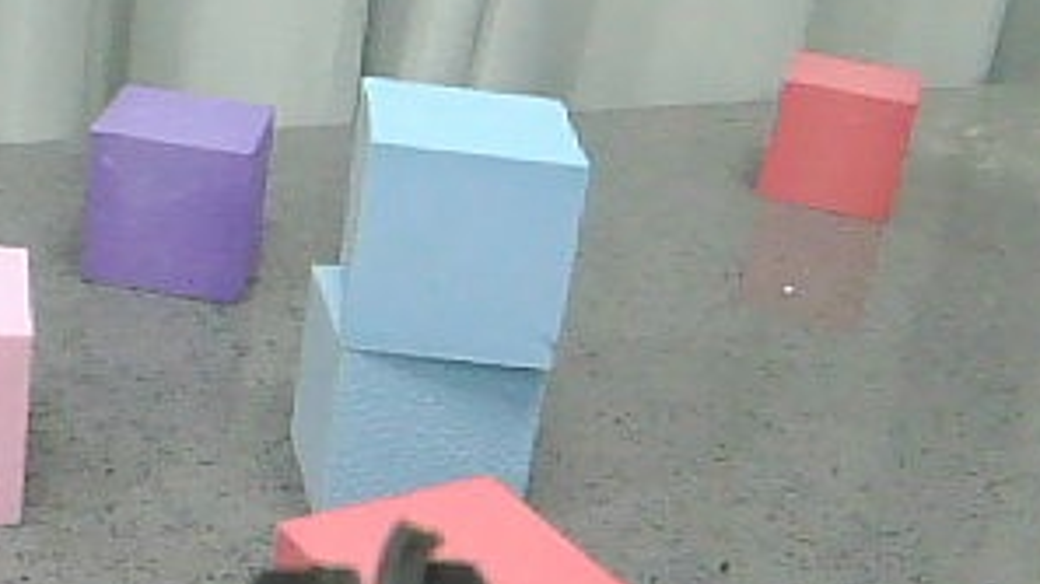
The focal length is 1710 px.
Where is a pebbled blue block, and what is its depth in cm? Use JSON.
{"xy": [467, 201], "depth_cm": 45.4}
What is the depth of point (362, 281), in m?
0.462
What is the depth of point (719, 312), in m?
0.683
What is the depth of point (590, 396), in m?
0.599
